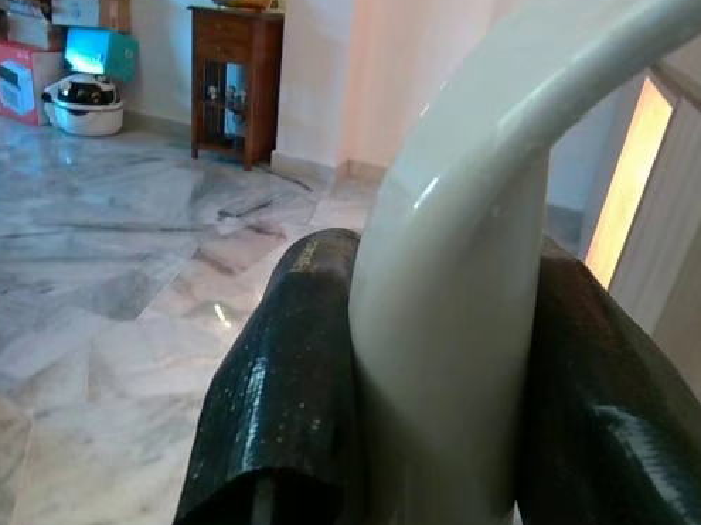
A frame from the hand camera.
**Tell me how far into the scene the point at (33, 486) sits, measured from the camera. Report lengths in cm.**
96.8 cm

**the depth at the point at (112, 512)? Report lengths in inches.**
37.0 in

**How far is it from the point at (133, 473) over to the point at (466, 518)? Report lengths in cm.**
108.1 cm

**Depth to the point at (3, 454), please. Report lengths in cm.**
101.6 cm

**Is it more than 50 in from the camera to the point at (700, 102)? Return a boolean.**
False

